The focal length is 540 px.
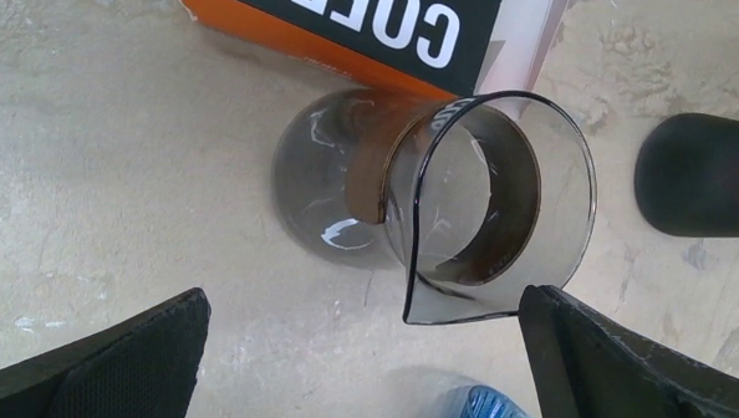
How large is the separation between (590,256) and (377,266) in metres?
0.16

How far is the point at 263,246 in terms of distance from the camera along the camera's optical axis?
0.875ft

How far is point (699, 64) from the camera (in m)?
0.38

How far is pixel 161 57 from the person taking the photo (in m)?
0.24

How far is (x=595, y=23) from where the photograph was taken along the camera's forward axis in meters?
0.34

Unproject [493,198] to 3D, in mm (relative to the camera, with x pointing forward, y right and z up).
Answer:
(215, 51, 4)

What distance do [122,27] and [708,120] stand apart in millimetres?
361

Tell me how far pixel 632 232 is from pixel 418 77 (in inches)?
9.16

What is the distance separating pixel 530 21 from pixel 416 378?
0.677 feet

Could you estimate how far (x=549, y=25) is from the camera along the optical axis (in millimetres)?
270

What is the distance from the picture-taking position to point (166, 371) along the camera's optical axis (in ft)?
0.39

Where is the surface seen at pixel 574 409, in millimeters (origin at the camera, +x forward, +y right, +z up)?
(107, 42, -41)

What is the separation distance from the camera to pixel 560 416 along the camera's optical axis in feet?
0.38

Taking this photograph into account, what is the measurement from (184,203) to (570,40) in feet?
0.82

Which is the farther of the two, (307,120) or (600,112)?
(600,112)

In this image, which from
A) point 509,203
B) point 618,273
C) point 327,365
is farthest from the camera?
point 618,273

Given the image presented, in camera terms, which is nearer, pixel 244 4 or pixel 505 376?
pixel 244 4

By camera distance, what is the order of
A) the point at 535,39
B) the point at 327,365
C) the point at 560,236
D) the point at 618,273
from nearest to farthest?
the point at 560,236 < the point at 535,39 < the point at 327,365 < the point at 618,273

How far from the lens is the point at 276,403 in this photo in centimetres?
28.0

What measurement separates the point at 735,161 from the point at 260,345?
0.30 m

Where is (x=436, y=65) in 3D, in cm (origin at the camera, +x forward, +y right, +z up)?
(23.5, 3.0, 6.4)

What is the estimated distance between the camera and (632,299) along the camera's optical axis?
38.3 cm

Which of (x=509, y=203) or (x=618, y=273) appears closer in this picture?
(x=509, y=203)
